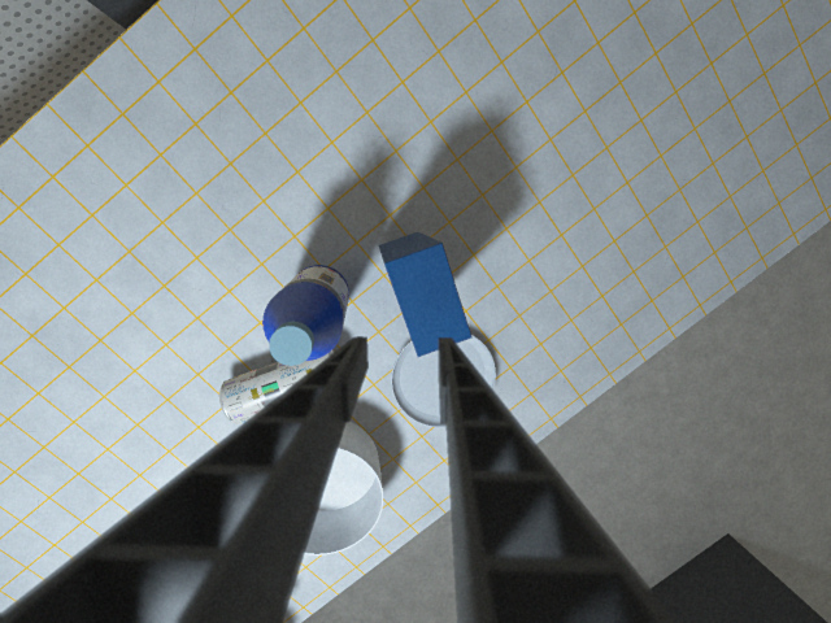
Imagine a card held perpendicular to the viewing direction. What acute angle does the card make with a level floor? 15 degrees
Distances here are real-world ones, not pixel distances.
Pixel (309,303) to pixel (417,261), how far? 3.7 inches
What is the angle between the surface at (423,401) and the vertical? 90 degrees
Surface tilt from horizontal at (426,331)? 0 degrees
